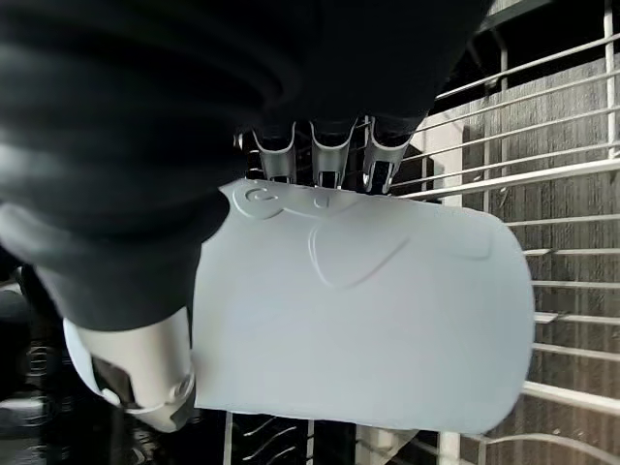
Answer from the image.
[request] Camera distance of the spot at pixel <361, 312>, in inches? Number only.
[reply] 4.6
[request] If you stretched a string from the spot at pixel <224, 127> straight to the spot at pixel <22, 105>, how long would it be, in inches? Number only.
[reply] 1.0
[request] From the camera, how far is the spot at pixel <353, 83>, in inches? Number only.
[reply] 2.9
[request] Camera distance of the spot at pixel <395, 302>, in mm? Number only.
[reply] 120
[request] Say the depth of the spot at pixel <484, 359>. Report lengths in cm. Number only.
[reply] 12.3
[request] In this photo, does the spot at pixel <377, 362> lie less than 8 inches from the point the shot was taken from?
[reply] yes
